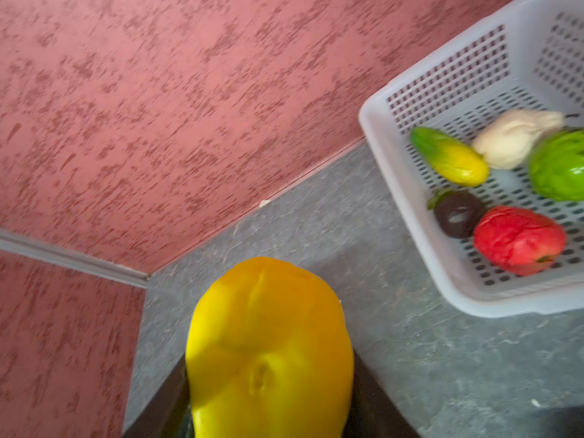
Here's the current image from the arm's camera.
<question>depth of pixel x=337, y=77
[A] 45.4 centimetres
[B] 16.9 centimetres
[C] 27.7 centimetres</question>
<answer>A</answer>
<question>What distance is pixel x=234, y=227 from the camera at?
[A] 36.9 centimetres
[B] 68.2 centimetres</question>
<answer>B</answer>
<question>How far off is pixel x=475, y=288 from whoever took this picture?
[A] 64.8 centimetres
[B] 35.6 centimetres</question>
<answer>B</answer>
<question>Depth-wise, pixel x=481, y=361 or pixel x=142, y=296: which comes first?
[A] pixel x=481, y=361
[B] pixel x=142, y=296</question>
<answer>A</answer>
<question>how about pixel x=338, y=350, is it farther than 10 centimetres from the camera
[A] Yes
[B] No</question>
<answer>B</answer>
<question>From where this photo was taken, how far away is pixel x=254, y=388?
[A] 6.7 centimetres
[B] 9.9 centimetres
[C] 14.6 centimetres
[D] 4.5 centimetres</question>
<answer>A</answer>
